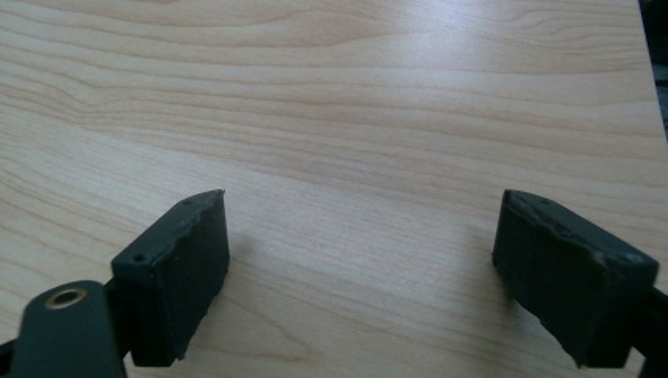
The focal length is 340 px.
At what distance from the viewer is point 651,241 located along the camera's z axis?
0.107 m

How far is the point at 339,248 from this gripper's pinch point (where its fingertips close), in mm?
15

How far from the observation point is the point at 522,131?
0.125 m

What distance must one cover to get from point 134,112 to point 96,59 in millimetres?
37

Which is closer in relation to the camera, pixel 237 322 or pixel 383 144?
pixel 237 322

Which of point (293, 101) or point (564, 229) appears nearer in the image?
point (564, 229)

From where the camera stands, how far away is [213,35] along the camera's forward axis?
148 mm

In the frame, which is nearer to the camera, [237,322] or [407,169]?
[237,322]

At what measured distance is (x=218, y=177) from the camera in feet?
0.382

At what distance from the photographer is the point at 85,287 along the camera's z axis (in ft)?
0.194

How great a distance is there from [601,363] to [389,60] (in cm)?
11.9

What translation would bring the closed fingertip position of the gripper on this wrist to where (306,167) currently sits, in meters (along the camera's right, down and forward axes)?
(-0.018, -0.014, 0.006)

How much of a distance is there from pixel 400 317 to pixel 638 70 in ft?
0.467

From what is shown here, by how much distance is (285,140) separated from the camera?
12.3cm

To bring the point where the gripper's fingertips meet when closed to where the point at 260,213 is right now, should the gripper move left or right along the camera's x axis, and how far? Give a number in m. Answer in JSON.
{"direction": "left", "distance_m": 0.032}

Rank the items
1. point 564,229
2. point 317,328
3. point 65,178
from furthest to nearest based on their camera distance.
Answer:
1. point 65,178
2. point 317,328
3. point 564,229

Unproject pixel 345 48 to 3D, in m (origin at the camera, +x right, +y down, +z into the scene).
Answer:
(0.005, -0.059, 0.144)

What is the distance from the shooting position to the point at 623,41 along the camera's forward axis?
0.481ft

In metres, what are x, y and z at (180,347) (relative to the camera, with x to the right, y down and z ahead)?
(-0.029, 0.030, 0.065)

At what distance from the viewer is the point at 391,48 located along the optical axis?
0.473ft

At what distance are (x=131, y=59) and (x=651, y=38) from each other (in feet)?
0.741

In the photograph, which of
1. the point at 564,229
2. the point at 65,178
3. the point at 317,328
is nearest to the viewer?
the point at 564,229

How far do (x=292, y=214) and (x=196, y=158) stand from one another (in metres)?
0.041

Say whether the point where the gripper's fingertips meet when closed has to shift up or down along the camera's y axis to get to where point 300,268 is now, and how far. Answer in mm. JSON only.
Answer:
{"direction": "down", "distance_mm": 17}

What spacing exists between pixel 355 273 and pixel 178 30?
0.422ft

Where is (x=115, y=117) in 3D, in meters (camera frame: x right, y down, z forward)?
(-0.081, -0.027, 0.127)

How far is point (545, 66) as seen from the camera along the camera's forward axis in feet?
0.460
